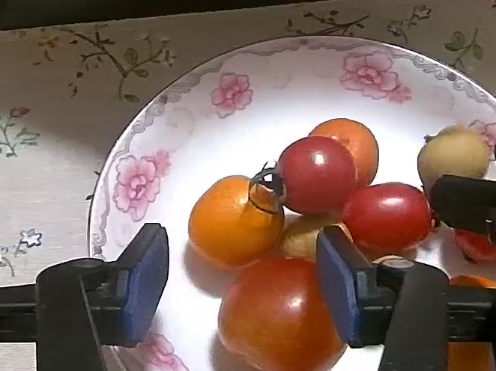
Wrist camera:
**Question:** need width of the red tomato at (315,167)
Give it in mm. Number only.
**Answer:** 27

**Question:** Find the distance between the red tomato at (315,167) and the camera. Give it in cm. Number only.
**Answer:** 18.8

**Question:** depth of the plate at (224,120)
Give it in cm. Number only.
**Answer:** 23.6

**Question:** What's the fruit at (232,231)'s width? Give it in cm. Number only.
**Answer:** 3.0

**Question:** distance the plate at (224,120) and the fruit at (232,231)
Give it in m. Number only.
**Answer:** 0.061

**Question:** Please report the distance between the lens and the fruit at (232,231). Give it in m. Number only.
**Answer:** 0.187

